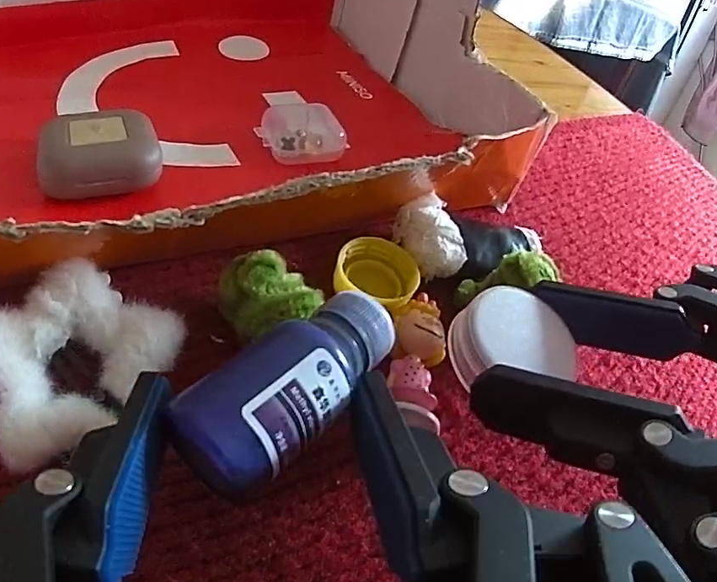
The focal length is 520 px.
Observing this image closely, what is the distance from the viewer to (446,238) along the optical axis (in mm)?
190

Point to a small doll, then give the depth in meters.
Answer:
(420,337), 0.161 meters

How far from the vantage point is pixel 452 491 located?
7.8 cm

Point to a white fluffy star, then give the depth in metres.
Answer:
(66, 354), 0.133 metres

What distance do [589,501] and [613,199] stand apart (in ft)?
0.702

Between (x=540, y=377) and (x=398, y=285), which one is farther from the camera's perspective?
(x=398, y=285)

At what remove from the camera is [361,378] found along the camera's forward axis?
113 mm

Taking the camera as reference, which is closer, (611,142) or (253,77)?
(253,77)

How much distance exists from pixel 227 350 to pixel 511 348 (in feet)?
0.285

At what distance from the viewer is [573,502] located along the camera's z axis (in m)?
0.161

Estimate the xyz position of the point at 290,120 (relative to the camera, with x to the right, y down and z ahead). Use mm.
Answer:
(-30, -78, 227)

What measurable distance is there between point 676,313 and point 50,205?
0.216 m

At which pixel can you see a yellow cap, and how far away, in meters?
[377,265], 0.187 meters

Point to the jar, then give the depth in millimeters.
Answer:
(512,337), 137 millimeters

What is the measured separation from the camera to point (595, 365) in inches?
8.05

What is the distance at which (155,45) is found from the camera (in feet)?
0.910

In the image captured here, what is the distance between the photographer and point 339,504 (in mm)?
141

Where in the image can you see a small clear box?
[302,130]

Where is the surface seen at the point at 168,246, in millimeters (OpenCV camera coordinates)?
(-61, -14, 158)

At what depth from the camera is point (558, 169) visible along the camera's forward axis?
1.010 ft

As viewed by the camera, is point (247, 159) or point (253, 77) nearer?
point (247, 159)

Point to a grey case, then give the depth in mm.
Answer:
(99, 156), 168 mm

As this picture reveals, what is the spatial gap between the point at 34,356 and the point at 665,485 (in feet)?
0.513
